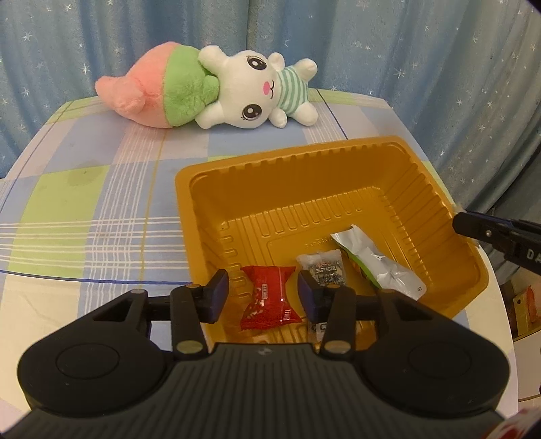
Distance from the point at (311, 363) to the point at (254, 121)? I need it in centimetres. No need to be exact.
35 cm
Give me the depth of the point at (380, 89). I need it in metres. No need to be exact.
0.54 m
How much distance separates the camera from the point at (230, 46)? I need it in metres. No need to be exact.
0.43 m
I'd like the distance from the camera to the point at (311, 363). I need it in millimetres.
54 mm
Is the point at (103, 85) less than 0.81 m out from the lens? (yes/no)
yes
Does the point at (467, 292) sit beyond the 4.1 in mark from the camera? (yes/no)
yes
